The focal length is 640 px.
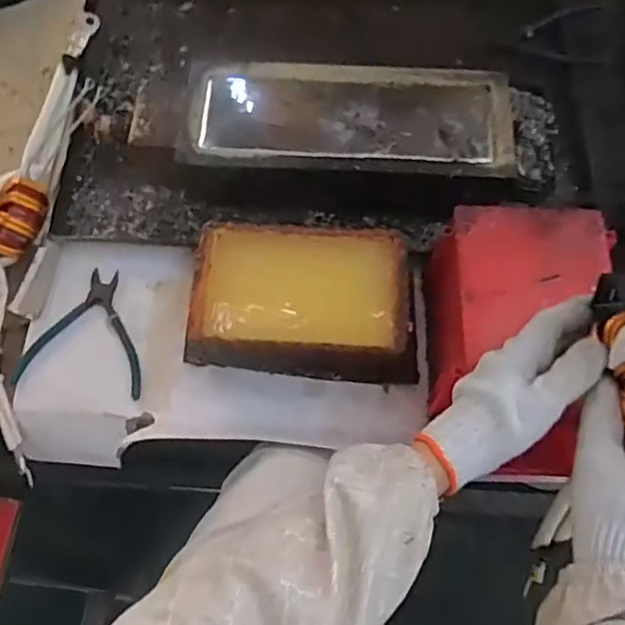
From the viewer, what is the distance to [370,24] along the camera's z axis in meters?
0.848

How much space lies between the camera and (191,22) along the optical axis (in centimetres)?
85.3

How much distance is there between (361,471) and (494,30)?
659mm

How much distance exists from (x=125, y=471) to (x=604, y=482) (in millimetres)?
941

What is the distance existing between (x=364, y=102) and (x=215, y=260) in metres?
0.236

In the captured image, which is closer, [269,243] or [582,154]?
[269,243]

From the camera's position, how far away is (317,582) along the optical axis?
369 mm

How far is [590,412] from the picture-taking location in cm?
43.4

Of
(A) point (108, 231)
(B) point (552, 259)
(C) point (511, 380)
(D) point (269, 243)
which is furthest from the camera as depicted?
(A) point (108, 231)

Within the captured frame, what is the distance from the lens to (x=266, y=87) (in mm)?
687

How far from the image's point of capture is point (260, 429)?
0.608 m

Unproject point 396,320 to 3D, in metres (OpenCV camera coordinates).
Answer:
(0.077, 0.008, 0.596)

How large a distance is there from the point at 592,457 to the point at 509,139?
14.50 inches

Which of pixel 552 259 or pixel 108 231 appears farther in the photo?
pixel 108 231

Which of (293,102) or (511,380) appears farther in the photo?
(293,102)

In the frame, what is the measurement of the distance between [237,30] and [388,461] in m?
0.646

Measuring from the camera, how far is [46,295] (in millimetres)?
668

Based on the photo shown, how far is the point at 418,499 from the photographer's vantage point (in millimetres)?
406

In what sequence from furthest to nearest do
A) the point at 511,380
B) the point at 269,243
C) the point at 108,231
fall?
the point at 108,231 > the point at 269,243 > the point at 511,380

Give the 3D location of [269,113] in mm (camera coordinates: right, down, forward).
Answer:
(-46, -208, 673)

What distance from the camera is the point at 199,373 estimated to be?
64.0 centimetres

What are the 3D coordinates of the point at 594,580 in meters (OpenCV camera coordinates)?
(0.170, 0.162, 0.391)

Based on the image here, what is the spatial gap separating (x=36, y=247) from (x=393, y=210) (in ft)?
1.270
